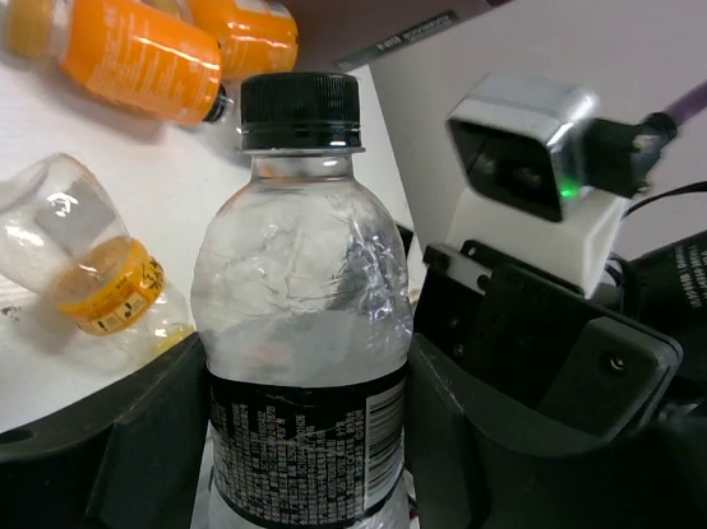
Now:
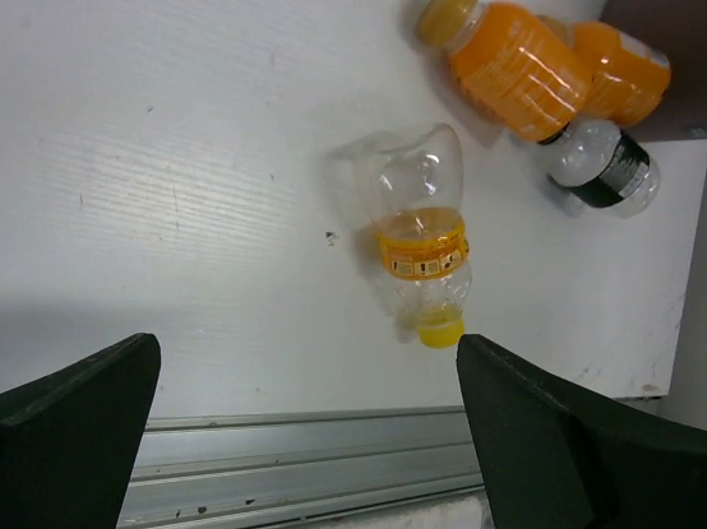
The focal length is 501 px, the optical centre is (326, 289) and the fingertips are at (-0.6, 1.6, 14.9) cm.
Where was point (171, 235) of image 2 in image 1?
out of view
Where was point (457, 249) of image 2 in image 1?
[134, 292]
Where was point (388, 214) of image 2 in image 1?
[50, 273]
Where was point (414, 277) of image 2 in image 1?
[102, 333]
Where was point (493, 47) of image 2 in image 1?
[97, 42]
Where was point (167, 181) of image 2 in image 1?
out of view
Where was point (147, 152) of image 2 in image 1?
out of view
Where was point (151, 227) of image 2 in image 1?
out of view
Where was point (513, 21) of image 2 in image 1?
[105, 9]
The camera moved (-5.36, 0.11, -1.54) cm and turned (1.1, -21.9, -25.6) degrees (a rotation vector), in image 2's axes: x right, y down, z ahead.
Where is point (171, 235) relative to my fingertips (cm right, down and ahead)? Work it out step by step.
Same point in image 1: out of view, so can't triangulate
Depth by eye ≈ 25.9 cm
Right of the camera = (x − centre x) × depth / focal length = (171 − 326) × 25.9 / 501 = -8.0 cm
Down from the camera = (y − centre y) × depth / focal length = (235 − 289) × 25.9 / 501 = -2.8 cm
From the fingertips = (right, down, depth) − fingertips = (-8.0, -2.8, 25.9) − (-0.6, 1.6, 14.9) = (-7.4, -4.4, 11.0) cm
Between the fingers? no
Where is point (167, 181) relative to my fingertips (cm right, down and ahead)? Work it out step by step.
Same point in image 1: out of view, so can't triangulate
Depth by eye ≈ 25.5 cm
Right of the camera = (x − centre x) × depth / focal length = (167 − 326) × 25.5 / 501 = -8.1 cm
Down from the camera = (y − centre y) × depth / focal length = (181 − 289) × 25.5 / 501 = -5.5 cm
From the fingertips = (right, down, depth) − fingertips = (-8.1, -5.5, 25.5) − (-0.6, 1.6, 14.9) = (-7.5, -7.1, 10.6) cm
Between the fingers? no
